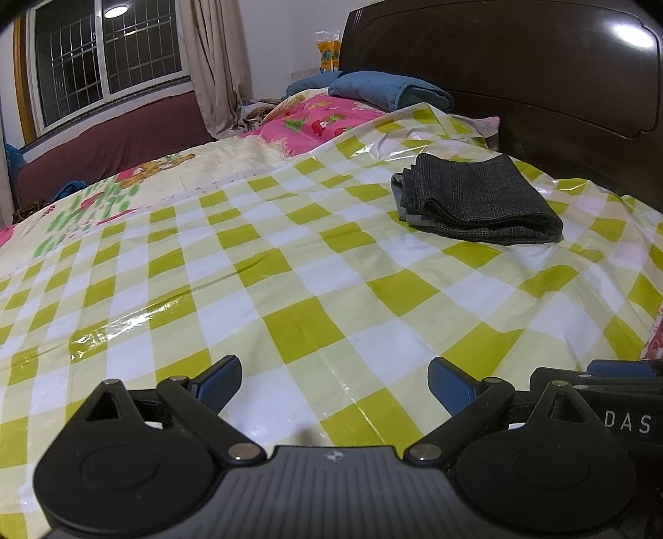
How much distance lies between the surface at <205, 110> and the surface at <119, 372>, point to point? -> approx. 81.5 inches
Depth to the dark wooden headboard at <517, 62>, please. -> approx. 21.0 inches
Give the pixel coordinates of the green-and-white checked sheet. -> <289, 265>
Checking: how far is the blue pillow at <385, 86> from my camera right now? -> approx. 26.5 inches
